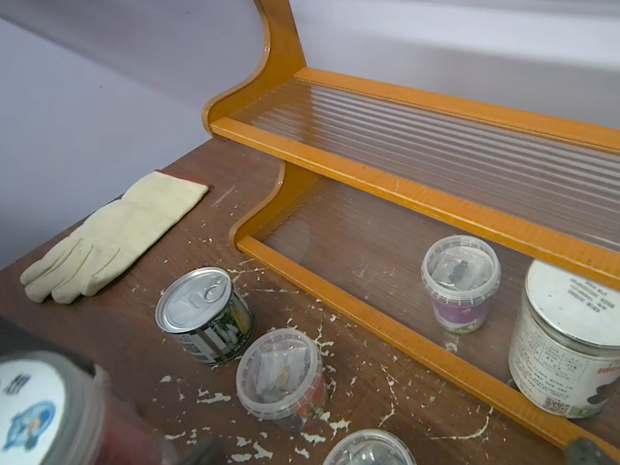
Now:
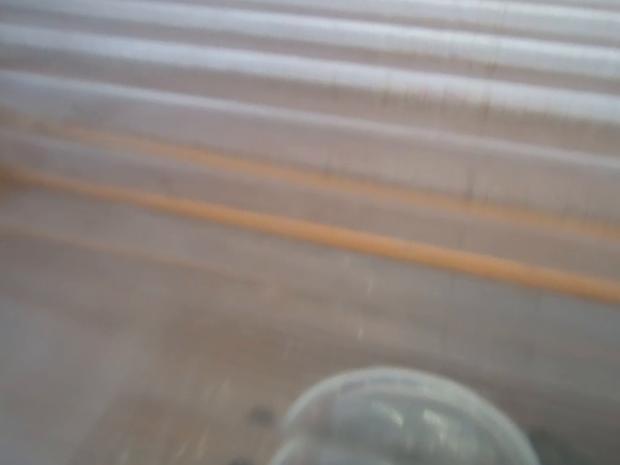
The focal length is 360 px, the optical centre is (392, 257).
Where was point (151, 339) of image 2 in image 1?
[372, 242]
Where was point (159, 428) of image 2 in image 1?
[373, 269]
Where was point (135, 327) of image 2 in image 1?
[367, 236]
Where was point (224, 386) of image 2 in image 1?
[398, 263]
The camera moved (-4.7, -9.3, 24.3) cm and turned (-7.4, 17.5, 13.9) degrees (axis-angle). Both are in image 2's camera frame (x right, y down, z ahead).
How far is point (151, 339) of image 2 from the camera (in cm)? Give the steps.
Match in image 1: (372, 242)
Lens distortion: small
Without the rotation = (372, 242) rotated by (7.4, -17.5, -13.9) degrees = (247, 212)
Disparity in y = 212 - 339 = -127 px
Pixels from centre = 212 - 257 = -45 px
Depth = (focal length * move down - pixels from centre * move ahead) / disparity = (360 * (-9.3) - (-45) * 24.3) / (-127) = (-3348 - (-1093.5)) / (-127) = -2254.5 / (-127) = 17.8 cm
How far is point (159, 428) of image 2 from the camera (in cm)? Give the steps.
Match in image 1: (373, 269)
Lens distortion: small, but non-square pixels can throw off triangulation
Estimated depth ~ 16.4 cm
